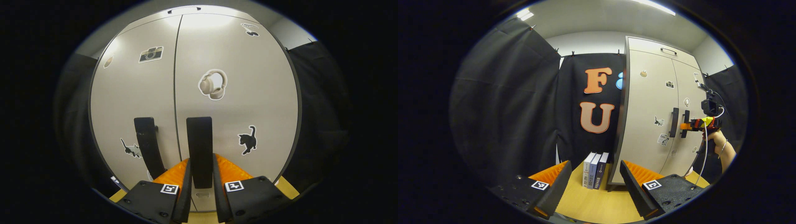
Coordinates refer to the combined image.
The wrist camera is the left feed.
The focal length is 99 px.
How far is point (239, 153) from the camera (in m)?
0.160
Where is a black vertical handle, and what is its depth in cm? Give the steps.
Pixel: (199, 136)
Edges: (189, 153), (213, 152)
Size in pixels = √((213 − 189)² + (153 − 152)²) = 24 px
Real size ≈ 3.0 cm
Depth = focal length × real size ÷ size in pixels = 99 × 3.0 ÷ 24 = 12.4 cm
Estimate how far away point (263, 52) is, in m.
0.144
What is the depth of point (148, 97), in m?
0.152
